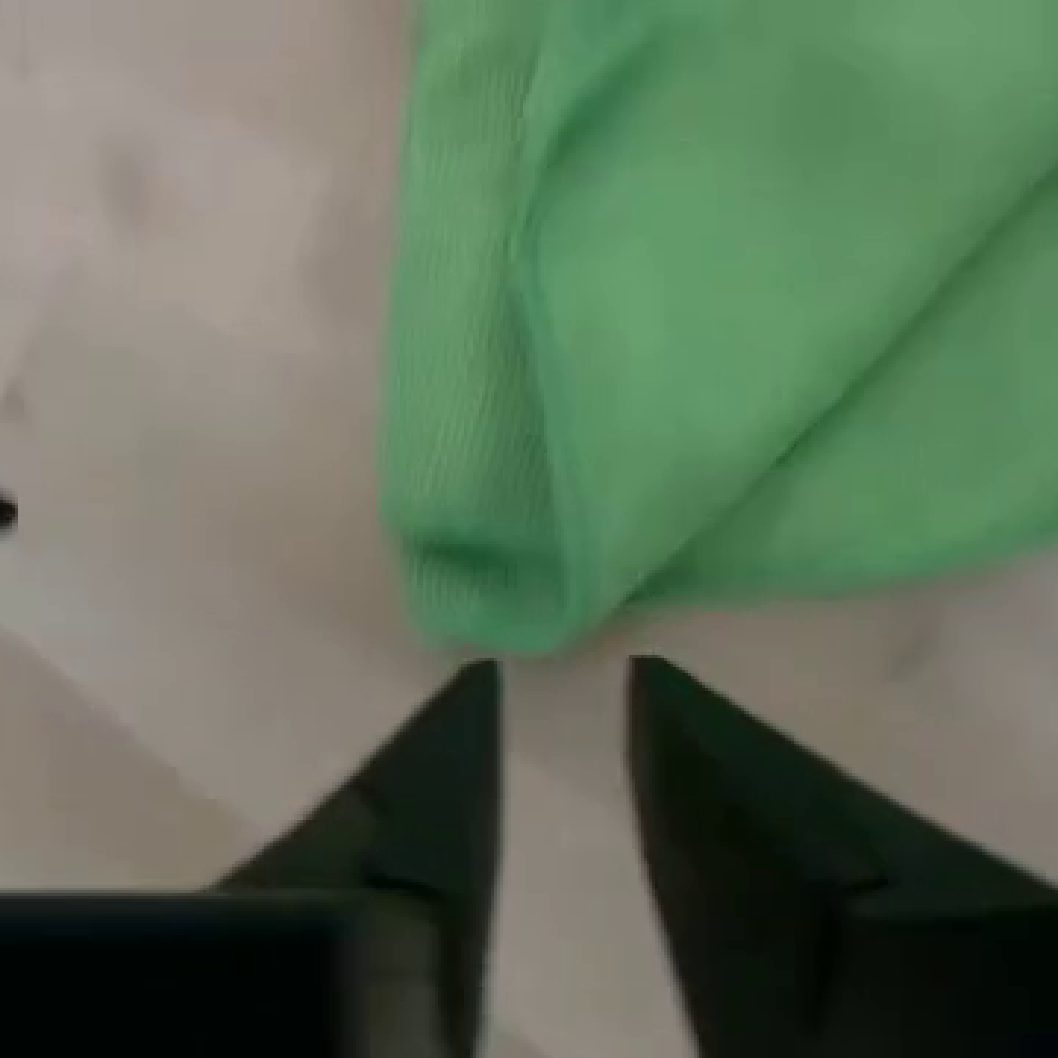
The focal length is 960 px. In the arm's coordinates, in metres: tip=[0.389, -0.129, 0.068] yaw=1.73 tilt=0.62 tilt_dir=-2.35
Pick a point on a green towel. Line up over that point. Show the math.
Green towel: pixel (762, 362)
Where the gripper would land: (684, 681)
Offset right in the image ~ 0.019 m
Offset up in the image ~ 0.053 m
Image right, in the arm's axes = (cos(yaw), sin(yaw)) = (cos(1.73), sin(1.73)) = (-0.159, 0.987)
Image up, in the arm's axes = (-sin(yaw), cos(yaw)) = (-0.987, -0.159)
Move = offset right * image right + offset up * image up = 0.019 * (-0.159, 0.987) + 0.053 * (-0.987, -0.159) = (-0.055, 0.010) m
New position = tip + move = (0.389, -0.129) + (-0.055, 0.010) = (0.334, -0.119) m
Length of the move = sqrt((-0.055)**2 + 0.010**2) = 0.056 m
Lined up before moving (within 0.02 m)? 0.056 >= 0.02, so no
